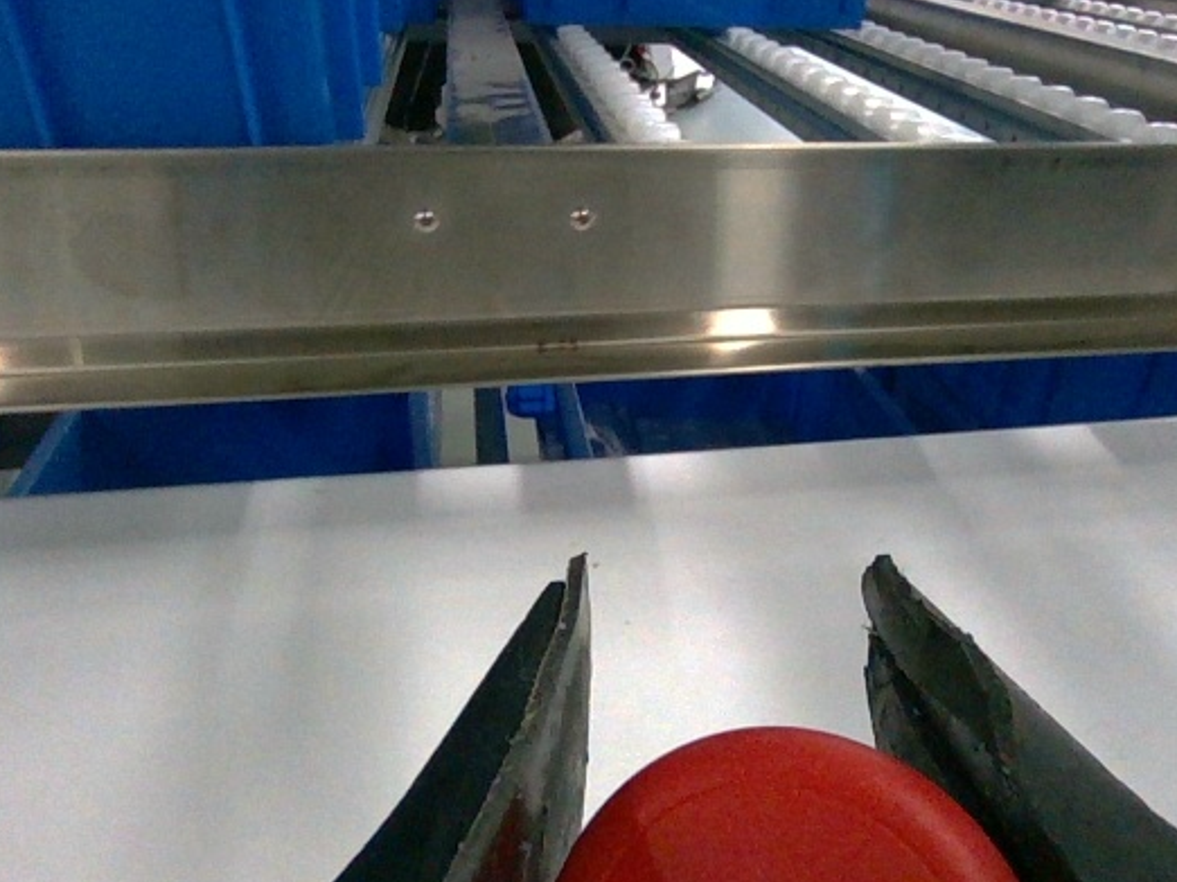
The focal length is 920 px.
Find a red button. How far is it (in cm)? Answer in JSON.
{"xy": [760, 831], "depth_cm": 6.5}
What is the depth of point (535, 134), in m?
0.36
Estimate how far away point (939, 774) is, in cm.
7.7
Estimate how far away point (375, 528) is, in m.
0.42
